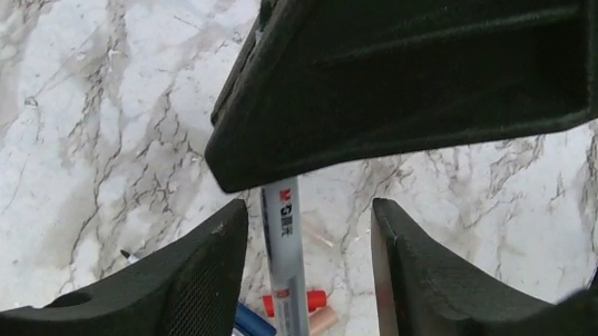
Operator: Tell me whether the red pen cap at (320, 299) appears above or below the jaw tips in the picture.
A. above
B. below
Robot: B
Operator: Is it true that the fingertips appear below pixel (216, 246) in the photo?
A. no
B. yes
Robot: A
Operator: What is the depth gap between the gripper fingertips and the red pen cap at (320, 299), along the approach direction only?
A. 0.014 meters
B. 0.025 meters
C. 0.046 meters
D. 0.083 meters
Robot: C
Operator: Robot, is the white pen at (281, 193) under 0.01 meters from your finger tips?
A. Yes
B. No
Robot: B
